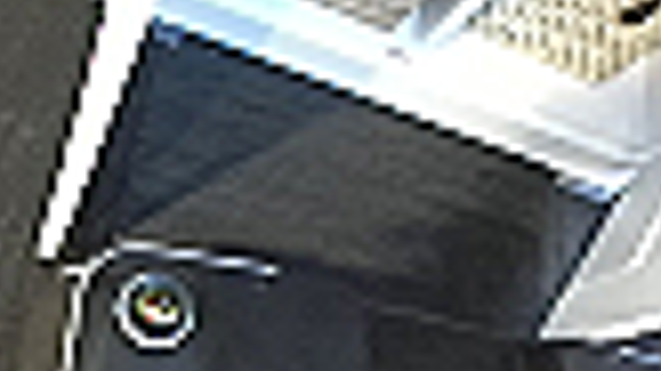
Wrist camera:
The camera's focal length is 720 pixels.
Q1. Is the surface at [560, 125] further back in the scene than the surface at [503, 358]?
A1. yep

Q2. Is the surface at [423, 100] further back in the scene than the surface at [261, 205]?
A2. yep

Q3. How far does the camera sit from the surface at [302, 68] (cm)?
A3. 100 cm

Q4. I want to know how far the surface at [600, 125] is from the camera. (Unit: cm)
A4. 110 cm

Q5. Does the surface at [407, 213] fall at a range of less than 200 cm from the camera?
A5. yep

